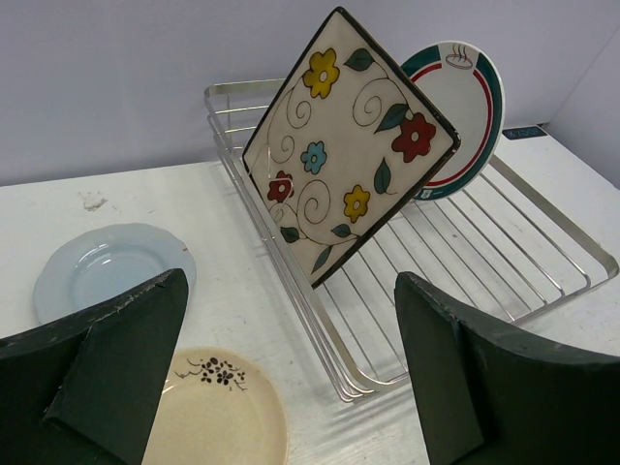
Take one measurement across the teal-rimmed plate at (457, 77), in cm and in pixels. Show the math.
Actual size: about 17.8 cm
Edges: (449, 42), (464, 186)
Size in pixels = sqrt((464 - 449)^2 + (186 - 42)^2) = 145 px
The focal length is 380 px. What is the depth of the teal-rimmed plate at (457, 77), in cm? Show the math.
Depth = focal length * actual size / size in pixels = 380 * 17.8 / 145 = 46.6 cm
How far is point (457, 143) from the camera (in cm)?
28.1
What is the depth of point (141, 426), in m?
0.111
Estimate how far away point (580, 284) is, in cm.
50.1
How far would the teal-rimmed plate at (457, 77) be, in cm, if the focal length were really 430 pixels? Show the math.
Depth = focal length * actual size / size in pixels = 430 * 17.8 / 145 = 52.8 cm
